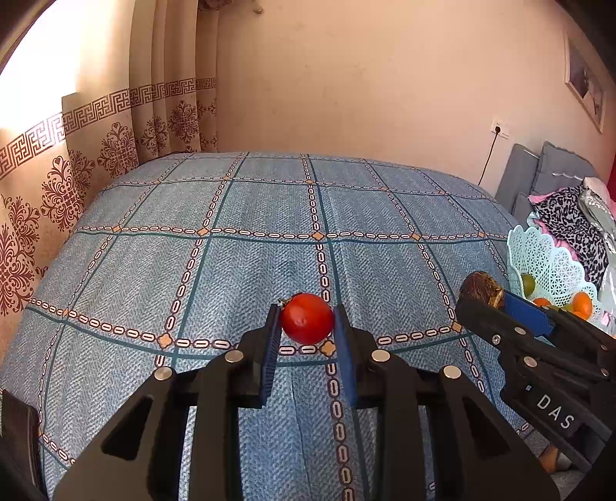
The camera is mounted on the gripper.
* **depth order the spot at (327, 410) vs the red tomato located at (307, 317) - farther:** the spot at (327, 410)
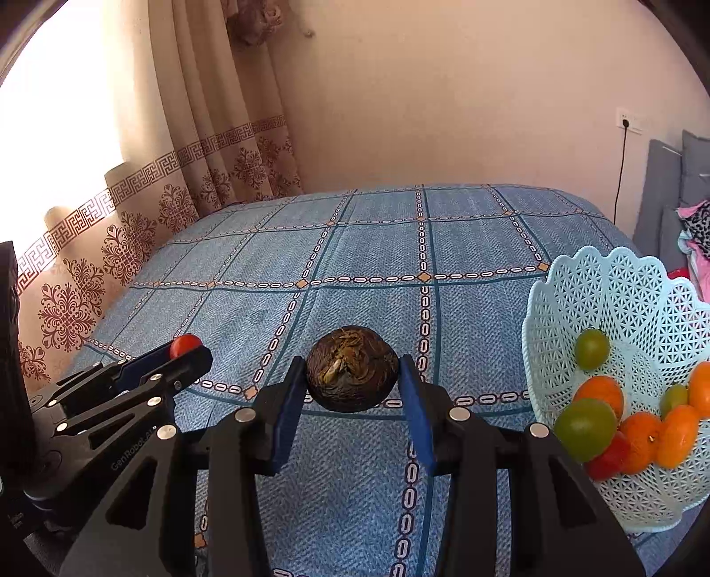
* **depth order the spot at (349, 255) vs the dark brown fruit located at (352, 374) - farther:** the spot at (349, 255)
